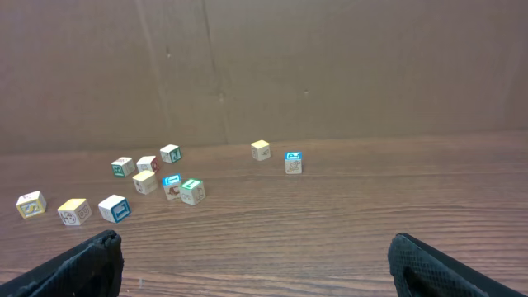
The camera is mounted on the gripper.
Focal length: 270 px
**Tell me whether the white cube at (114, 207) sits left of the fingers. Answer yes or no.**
Yes.

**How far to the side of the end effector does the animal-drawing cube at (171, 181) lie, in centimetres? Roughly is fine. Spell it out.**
Left: sixteen centimetres.

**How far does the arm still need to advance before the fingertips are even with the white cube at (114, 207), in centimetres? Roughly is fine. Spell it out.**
Twenty-six centimetres.

